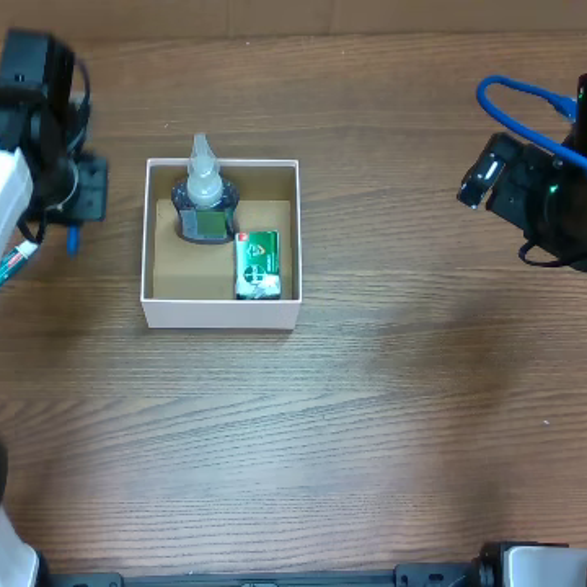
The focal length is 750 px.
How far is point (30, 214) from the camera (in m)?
0.699
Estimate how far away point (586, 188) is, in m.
0.504
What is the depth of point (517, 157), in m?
0.639
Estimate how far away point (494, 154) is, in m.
0.658
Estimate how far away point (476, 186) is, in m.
0.667
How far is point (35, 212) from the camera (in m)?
0.699
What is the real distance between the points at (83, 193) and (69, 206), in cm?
1.9
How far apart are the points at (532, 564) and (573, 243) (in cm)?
27.9
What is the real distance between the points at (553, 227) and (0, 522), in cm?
50.6
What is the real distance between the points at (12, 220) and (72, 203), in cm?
17.3
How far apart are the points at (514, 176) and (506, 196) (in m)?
0.018
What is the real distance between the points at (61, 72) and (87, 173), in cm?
11.2
